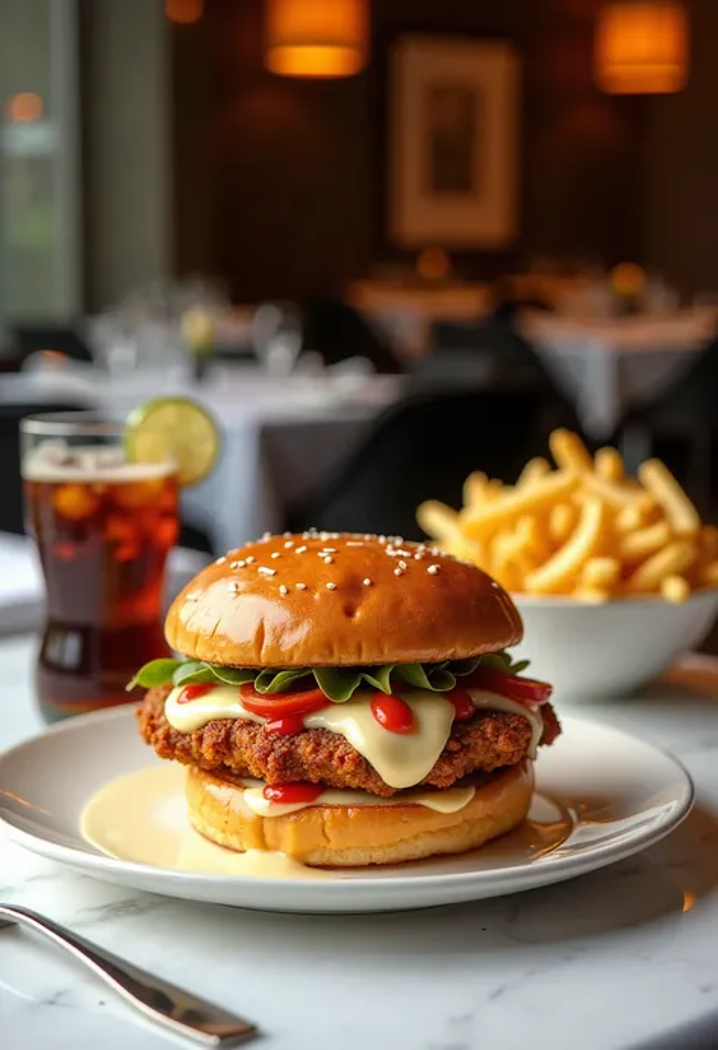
<question>Next: overall length of the fried chicken patty. I need it in inches. Digits only.</question>
<answer>5.4</answer>
<question>From where this photo was taken, how far away is the lime wedge? I need it in inches. Digits only.</question>
<answer>39.9</answer>
<question>distance camera the sesame seed bun seen at (338, 605)
I need it in inches. Digits only.</question>
<answer>31.2</answer>
<question>What is the longest dimension of the sesame seed bun seen at (338, 605)? I need it in inches. Digits only.</question>
<answer>4.6</answer>
<question>Which is nearer to us in this shot, the clear drinking glass seen at (94, 558) or the fried chicken patty?</question>
<answer>fried chicken patty</answer>
<question>Compare the clear drinking glass seen at (94, 558) with the lime wedge and say which is bigger.</question>
<answer>clear drinking glass</answer>
